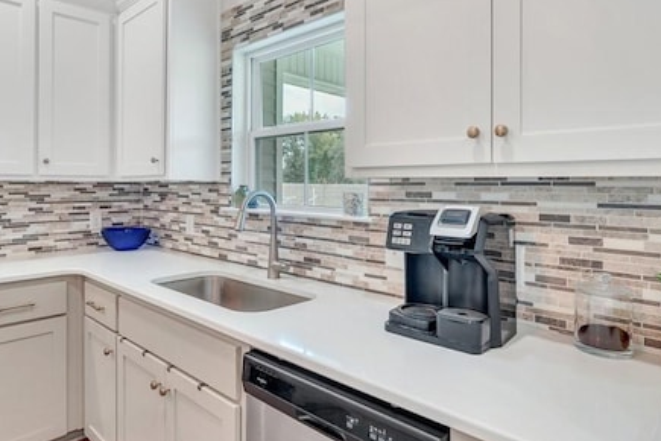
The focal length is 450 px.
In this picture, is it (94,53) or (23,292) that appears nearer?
(23,292)

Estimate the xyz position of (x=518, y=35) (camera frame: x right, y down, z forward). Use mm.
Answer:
(412, -410, 1009)

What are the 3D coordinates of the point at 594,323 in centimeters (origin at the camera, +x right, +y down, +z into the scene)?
(64, 24, 118)

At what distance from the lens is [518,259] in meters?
1.36

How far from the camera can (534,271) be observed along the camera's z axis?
1.34m

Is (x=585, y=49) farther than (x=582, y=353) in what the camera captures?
No

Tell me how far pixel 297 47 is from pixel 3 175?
5.11ft

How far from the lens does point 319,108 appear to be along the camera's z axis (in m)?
2.01

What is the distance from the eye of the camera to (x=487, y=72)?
106 centimetres

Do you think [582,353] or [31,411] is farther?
[31,411]

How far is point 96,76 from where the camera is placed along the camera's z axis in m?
2.37

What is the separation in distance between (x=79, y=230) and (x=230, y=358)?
1837mm

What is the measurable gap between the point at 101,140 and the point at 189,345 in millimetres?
1526

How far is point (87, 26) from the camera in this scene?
90.6 inches

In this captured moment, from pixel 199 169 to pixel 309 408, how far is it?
1467mm

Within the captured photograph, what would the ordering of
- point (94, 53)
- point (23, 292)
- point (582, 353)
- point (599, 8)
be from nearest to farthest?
1. point (599, 8)
2. point (582, 353)
3. point (23, 292)
4. point (94, 53)

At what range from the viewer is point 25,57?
6.87 feet

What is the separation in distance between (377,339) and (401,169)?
460 mm

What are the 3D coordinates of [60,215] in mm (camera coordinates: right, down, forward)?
(-1600, -33, 2536)

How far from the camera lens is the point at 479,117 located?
3.56ft

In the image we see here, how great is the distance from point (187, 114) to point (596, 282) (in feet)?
5.91

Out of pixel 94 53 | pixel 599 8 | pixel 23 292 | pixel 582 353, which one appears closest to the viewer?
pixel 599 8

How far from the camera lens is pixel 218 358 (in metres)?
1.35
